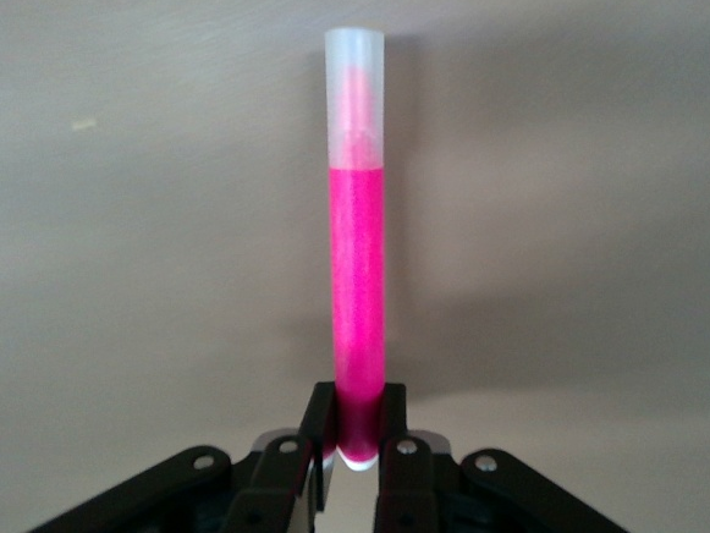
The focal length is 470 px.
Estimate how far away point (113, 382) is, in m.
0.197
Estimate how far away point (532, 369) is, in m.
0.176
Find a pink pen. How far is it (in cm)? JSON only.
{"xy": [355, 49], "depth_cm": 11.9}
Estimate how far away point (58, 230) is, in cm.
17.4
